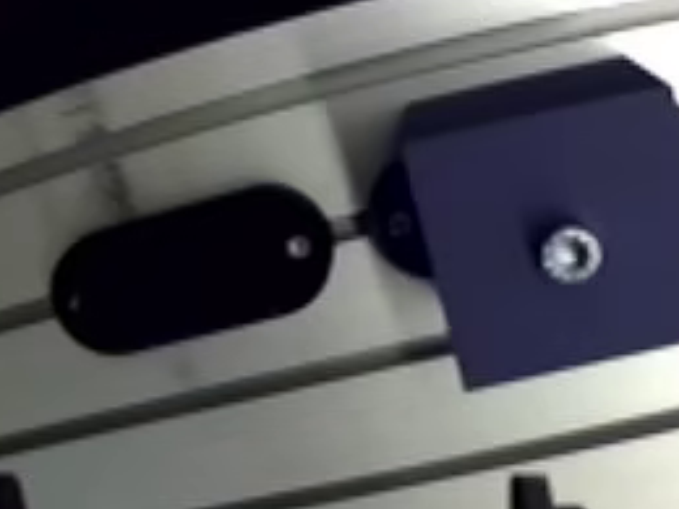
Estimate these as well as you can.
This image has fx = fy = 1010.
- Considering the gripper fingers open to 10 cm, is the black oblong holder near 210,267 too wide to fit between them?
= No.
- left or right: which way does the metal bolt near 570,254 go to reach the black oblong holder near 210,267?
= left
